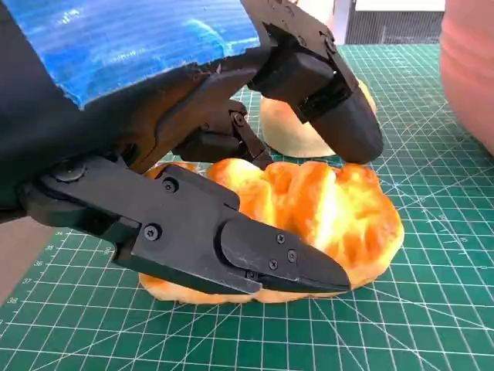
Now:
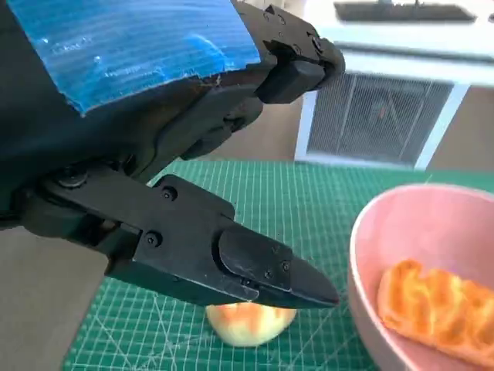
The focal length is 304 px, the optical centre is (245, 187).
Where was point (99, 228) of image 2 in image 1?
on the gripper
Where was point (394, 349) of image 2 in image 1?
out of view
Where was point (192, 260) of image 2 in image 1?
on the gripper
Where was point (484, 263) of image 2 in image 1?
out of view
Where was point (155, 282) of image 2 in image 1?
on the gripper
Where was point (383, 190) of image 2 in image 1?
hidden
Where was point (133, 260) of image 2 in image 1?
on the gripper
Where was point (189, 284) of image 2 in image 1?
on the gripper
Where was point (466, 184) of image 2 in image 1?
out of view
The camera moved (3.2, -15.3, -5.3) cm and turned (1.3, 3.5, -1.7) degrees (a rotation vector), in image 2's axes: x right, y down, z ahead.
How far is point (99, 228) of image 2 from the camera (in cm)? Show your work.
Same point in image 1: it moves with the camera, so can't triangulate
Estimated depth ≈ 7.0 cm
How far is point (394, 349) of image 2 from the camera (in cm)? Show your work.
Same point in image 1: out of view, so can't triangulate
Estimated depth ≈ 16.5 cm
